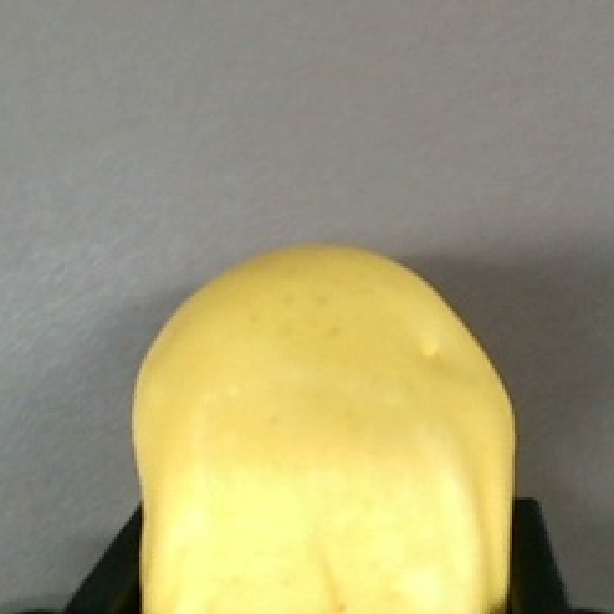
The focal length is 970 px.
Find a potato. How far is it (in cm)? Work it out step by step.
Location: (324, 421)
Edge pixels: (145, 529), (508, 529)
Size in pixels = 508 − 145 = 363 px
True size ≈ 4.7 cm
Distance from the camera = focal length × true size / size in pixels = 970 × 4.7 / 363 = 12.6 cm
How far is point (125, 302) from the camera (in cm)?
16.7
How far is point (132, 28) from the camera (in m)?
0.173
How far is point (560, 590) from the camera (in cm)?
13.0
